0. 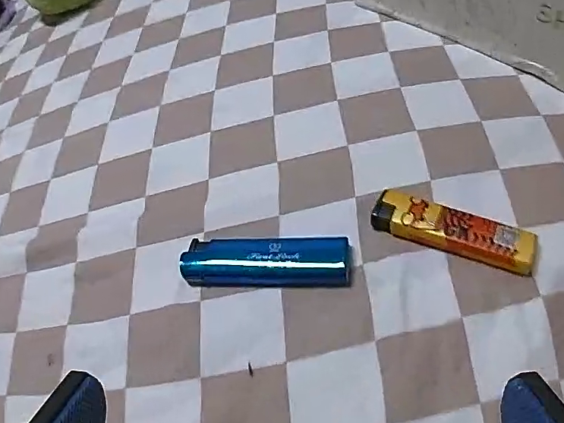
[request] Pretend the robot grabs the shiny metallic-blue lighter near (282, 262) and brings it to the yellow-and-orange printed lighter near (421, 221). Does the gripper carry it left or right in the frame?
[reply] right
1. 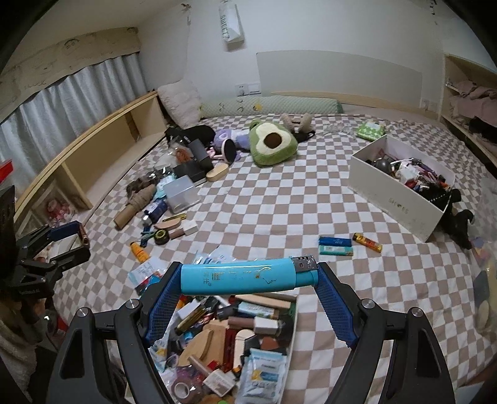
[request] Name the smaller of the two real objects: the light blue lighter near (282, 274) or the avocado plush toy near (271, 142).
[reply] the light blue lighter
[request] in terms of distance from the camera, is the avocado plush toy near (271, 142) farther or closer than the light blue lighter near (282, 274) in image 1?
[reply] farther
